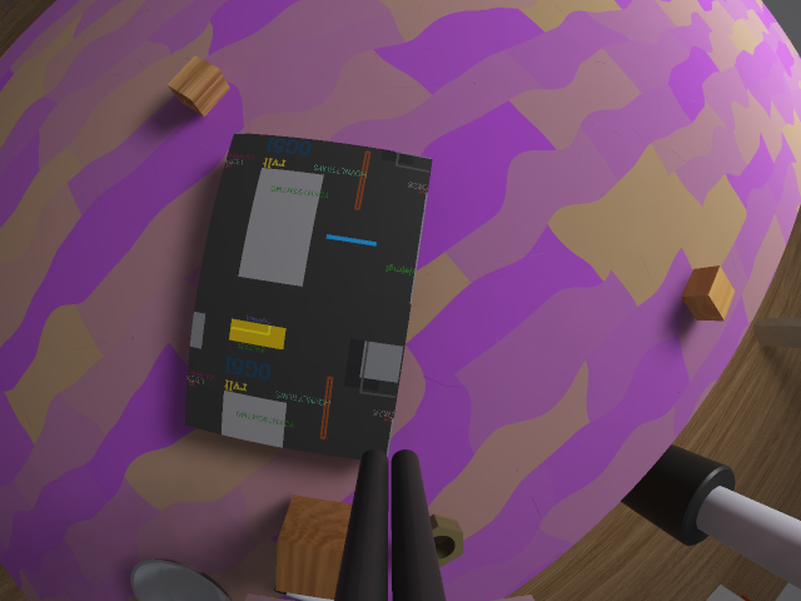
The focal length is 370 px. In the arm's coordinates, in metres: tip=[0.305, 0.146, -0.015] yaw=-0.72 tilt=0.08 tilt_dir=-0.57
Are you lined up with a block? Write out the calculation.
Block: at (312, 546)
Going straight down, the gripper lands at: (379, 414)
Gap right in the picture ≈ -0.038 m
Gap up in the picture ≈ -0.066 m
Picture right, in the arm's axes = (cos(yaw), sin(yaw)) = (cos(-0.72), sin(-0.72)) = (0.752, -0.659)
Picture up, in the arm's axes = (-sin(yaw), cos(yaw)) = (0.659, 0.752)
Move = gap right × picture right + gap up × picture up = -0.038 × (0.752, -0.659) + (-0.066) × (0.659, 0.752) = (-0.072, -0.025) m
Goal = tip + move = (0.305, 0.146) + (-0.072, -0.025) = (0.233, 0.121) m
Distance to move = √((-0.072)² + (-0.025)²) = 0.076 m
Lined up (within 0.02 m)? 0.076 ≥ 0.02, so no
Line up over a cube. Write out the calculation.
Cube: at (709, 293)
Going straight down, the gripper lands at: (379, 414)
Gap right in the picture ≈ 0.253 m
Gap up in the picture ≈ 0.071 m
Picture right, in the arm's axes = (cos(yaw), sin(yaw)) = (cos(-0.72), sin(-0.72)) = (0.752, -0.659)
Picture up, in the arm's axes = (-sin(yaw), cos(yaw)) = (0.659, 0.752)
Move = gap right × picture right + gap up × picture up = 0.253 × (0.752, -0.659) + 0.071 × (0.659, 0.752) = (0.237, -0.113) m
Goal = tip + move = (0.305, 0.146) + (0.237, -0.113) = (0.542, 0.033) m
Distance to move = √(0.237² + (-0.113)²) = 0.263 m
Lined up before moving (within 0.02 m)? 0.263 ≥ 0.02, so no
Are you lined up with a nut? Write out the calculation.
Nut: at (448, 545)
Going straight down, the gripper lands at: (379, 414)
Gap right in the picture ≈ 0.048 m
Gap up in the picture ≈ -0.104 m
Picture right, in the arm's axes = (cos(yaw), sin(yaw)) = (cos(-0.72), sin(-0.72)) = (0.752, -0.659)
Picture up, in the arm's axes = (-sin(yaw), cos(yaw)) = (0.659, 0.752)
Move = gap right × picture right + gap up × picture up = 0.048 × (0.752, -0.659) + (-0.104) × (0.659, 0.752) = (-0.032, -0.110) m
Goal = tip + move = (0.305, 0.146) + (-0.032, -0.110) = (0.273, 0.036) m
Distance to move = √((-0.032)² + (-0.110)²) = 0.115 m
Lined up (within 0.02 m)? 0.115 ≥ 0.02, so no
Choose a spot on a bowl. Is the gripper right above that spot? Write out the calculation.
Bowl: at (174, 582)
Going straight down, the gripper lands at: (379, 414)
Gap right in the picture ≈ -0.167 m
Gap up in the picture ≈ -0.163 m
Picture right, in the arm's axes = (cos(yaw), sin(yaw)) = (cos(-0.72), sin(-0.72)) = (0.752, -0.659)
Picture up, in the arm's axes = (-sin(yaw), cos(yaw)) = (0.659, 0.752)
Move = gap right × picture right + gap up × picture up = -0.167 × (0.752, -0.659) + (-0.163) × (0.659, 0.752) = (-0.233, -0.013) m
Goal = tip + move = (0.305, 0.146) + (-0.233, -0.013) = (0.072, 0.133) m
Distance to move = √((-0.233)² + (-0.013)²) = 0.233 m
Lined up (within 0.02 m)? 0.233 ≥ 0.02, so no
